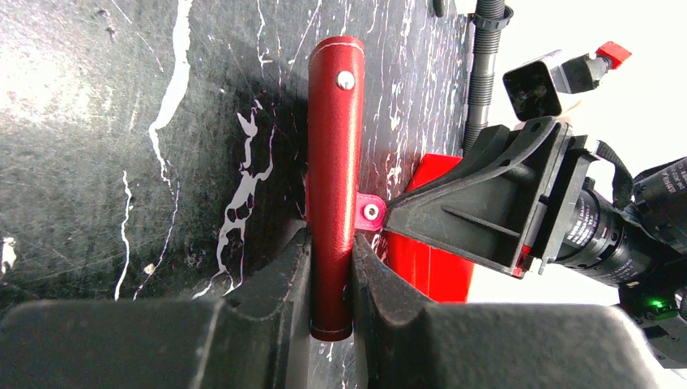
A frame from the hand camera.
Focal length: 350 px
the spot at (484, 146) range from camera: 0.24 m
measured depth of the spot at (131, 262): 0.10 m
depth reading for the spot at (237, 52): 0.13 m
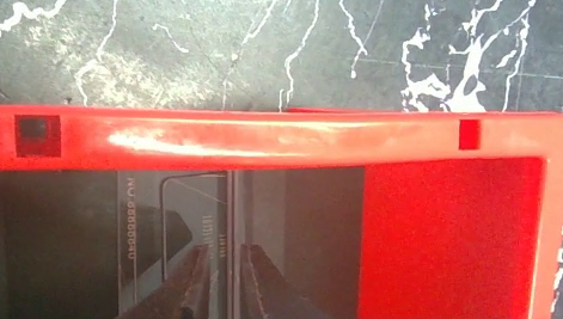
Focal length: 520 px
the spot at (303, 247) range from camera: 0.19 m
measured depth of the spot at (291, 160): 0.10 m
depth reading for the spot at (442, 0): 0.21 m
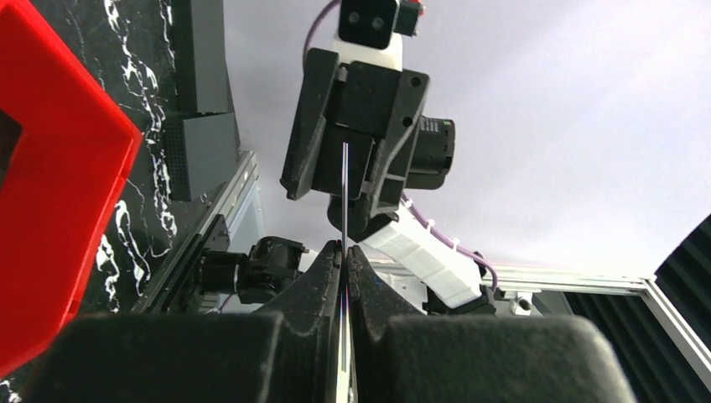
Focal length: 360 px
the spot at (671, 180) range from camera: 0.68 m
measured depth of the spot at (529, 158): 0.68 m
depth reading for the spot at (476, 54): 0.58 m
